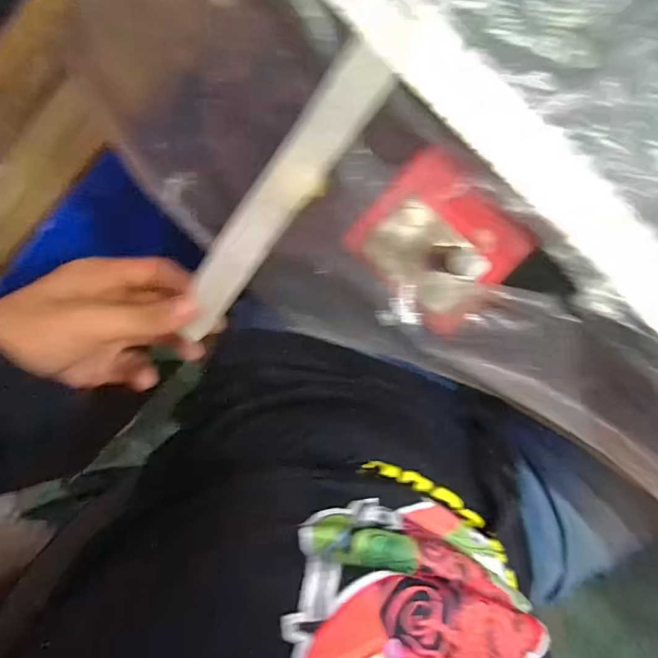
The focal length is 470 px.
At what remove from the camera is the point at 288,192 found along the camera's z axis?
25.2cm

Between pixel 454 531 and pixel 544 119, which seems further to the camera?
pixel 454 531

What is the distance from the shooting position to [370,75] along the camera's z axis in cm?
21.4

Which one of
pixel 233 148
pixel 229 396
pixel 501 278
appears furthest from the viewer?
pixel 229 396

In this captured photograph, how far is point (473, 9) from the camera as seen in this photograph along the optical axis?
0.665ft

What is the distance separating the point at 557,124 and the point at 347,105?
0.100 meters

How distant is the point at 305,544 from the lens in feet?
0.797

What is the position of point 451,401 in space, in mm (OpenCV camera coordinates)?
(109, 63, 410)

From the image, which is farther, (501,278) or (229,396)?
(229,396)

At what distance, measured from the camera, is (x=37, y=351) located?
262mm

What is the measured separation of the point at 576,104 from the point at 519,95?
0.027 m

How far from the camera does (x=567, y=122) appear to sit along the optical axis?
20.8 centimetres

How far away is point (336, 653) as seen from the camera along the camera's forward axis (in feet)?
0.638

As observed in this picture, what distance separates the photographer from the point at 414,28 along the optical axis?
0.208 m

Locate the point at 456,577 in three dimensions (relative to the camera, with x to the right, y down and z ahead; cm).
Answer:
(7.6, 14.5, 27.9)

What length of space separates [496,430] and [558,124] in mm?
299

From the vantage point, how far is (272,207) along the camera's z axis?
0.848ft

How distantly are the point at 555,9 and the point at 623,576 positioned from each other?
1628 millimetres

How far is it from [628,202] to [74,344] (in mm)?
297

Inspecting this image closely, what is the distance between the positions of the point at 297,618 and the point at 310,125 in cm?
22.4

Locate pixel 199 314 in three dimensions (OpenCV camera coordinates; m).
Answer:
(-0.077, -0.010, 0.292)

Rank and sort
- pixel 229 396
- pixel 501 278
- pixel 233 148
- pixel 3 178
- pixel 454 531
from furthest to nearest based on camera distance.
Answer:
pixel 3 178 > pixel 229 396 > pixel 454 531 > pixel 233 148 > pixel 501 278

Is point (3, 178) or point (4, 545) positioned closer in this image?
point (4, 545)
